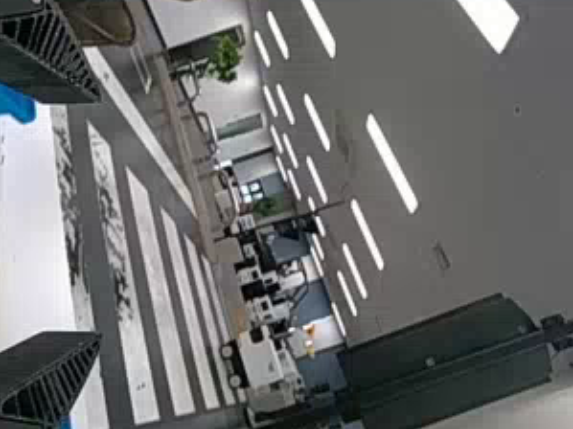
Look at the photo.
> Is the separation between point [259, 100] and the camera under 20 m?
a. No b. Yes
b.
> What depth would a depth sensor at the camera report for point [474, 424]?
a. 2.06 m b. 4.93 m c. 3.19 m d. 7.62 m
a.
> Is point [414, 253] nearer the camera than point [514, 234] is?
a. Yes b. No
b.
